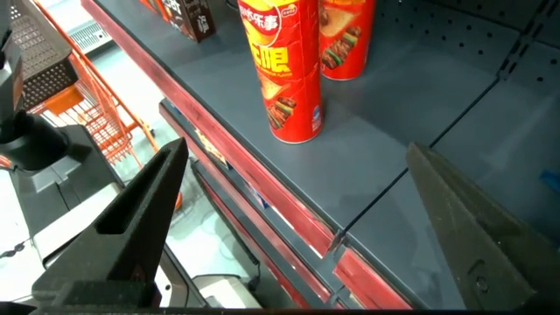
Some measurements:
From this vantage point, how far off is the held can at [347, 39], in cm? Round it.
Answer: 35 cm
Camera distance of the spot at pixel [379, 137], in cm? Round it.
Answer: 34 cm
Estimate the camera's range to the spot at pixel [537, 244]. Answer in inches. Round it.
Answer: 3 in
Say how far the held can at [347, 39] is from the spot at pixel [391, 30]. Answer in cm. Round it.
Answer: 14 cm
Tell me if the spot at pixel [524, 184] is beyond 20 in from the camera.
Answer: No
